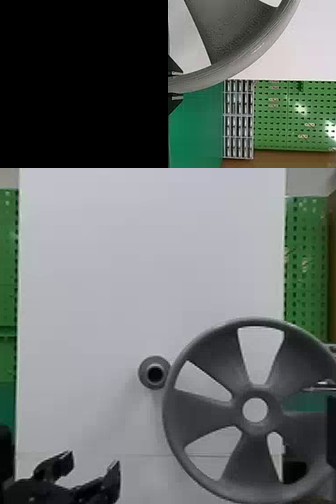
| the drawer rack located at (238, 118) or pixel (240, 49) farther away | drawer rack located at (238, 118) |
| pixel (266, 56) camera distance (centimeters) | 36.5 |
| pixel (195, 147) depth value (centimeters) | 57.5 |
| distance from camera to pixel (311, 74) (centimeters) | 36.4 |
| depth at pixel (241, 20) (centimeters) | 14.2 |
